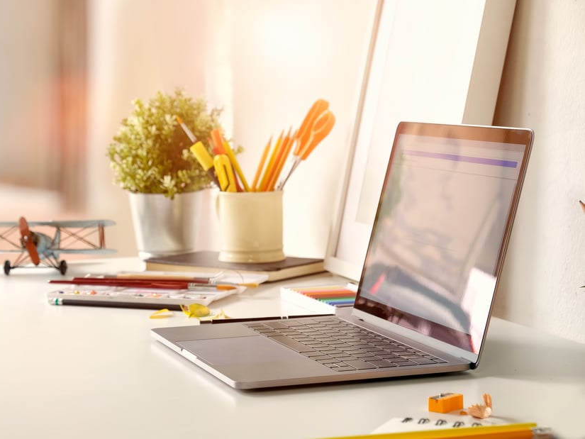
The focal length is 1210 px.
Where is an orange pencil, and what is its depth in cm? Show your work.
Location: (271, 162)
Endpoints: (260, 191), (283, 131)
Size in pixels = sqrt((283 - 260)^2 + (191 - 131)^2) = 64 px
True size: about 8.0 cm
Depth = focal length * true size / size in pixels = 1210 * 8.0 / 64 = 151.2 cm
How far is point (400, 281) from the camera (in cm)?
119.0
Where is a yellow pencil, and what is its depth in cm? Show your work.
Location: (281, 162)
Endpoints: (269, 191), (290, 131)
Size in pixels = sqrt((290 - 269)^2 + (191 - 131)^2) = 64 px
True size: about 7.9 cm
Depth = focal length * true size / size in pixels = 1210 * 7.9 / 64 = 149.4 cm
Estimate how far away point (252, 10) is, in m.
1.840
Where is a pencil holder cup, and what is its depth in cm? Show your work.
Location: (251, 226)
Endpoints: (245, 191), (257, 262)
Size in pixels = sqrt((257 - 245)^2 + (262 - 191)^2) = 72 px
True size: about 8.9 cm
Depth = focal length * true size / size in pixels = 1210 * 8.9 / 72 = 149.6 cm
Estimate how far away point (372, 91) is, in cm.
146.8
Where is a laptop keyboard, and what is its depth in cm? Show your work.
Location: (342, 345)
Endpoints: (245, 325), (445, 362)
Size in pixels = sqrt((445 - 245)^2 + (362 - 325)^2) = 203 px
True size: about 19.0 cm
Depth = focal length * true size / size in pixels = 1210 * 19.0 / 203 = 113.3 cm
